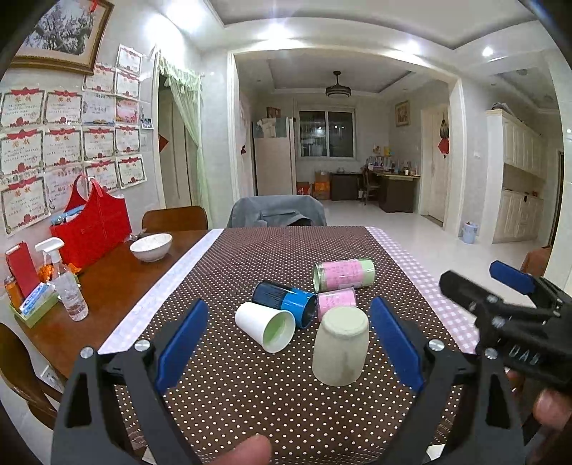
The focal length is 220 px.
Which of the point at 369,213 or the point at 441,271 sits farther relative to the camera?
the point at 369,213

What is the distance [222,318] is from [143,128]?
153.6cm

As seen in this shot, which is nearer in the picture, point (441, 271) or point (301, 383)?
point (301, 383)

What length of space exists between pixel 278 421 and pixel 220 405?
83 millimetres

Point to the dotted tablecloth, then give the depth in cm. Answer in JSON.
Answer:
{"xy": [250, 392], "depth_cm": 25.2}

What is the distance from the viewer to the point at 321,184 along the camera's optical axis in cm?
496.9

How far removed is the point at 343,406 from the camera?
226 millimetres

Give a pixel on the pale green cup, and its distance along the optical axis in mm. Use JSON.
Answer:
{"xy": [341, 346], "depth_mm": 236}

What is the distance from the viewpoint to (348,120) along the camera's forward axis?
181.77 inches

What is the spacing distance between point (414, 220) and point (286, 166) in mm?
2504

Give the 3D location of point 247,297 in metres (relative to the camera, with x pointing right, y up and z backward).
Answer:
(-0.090, -0.128, -0.480)

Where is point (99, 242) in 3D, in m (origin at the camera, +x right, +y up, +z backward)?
(-0.807, -0.008, -0.691)

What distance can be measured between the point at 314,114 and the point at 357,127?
1.088 metres

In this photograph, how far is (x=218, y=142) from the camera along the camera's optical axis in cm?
227.8

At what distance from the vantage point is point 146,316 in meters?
0.394

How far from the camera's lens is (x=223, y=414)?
21.4 cm

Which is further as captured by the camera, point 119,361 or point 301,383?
point 301,383

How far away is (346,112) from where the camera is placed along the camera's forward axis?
4.544m

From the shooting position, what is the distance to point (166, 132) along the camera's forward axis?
6.652 feet
